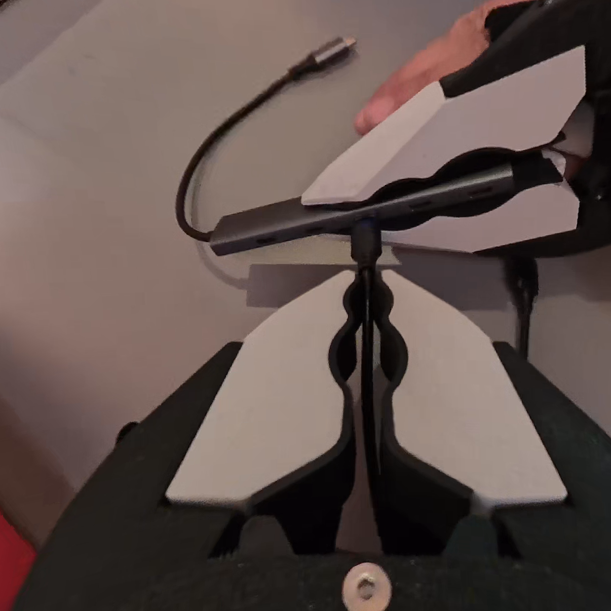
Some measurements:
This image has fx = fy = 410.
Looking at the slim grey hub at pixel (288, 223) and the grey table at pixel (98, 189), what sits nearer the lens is the slim grey hub.
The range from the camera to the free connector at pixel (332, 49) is two hundred forty millimetres.
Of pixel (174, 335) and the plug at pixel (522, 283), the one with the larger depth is pixel (174, 335).
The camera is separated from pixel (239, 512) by sixty-four millimetres.
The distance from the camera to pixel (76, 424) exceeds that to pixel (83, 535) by one hundred forty-one millimetres.
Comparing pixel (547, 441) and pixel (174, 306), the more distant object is pixel (174, 306).
